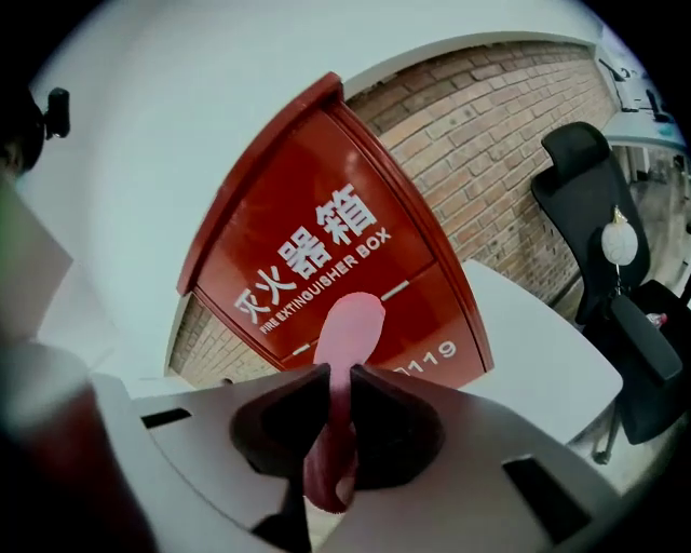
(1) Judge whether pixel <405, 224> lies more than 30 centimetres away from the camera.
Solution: no
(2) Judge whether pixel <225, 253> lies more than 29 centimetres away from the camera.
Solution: no
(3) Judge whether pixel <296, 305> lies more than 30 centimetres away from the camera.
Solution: no
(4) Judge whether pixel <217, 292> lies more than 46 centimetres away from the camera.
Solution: no
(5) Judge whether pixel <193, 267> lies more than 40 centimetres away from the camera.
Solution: no
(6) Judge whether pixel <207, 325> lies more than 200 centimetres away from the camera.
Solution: no
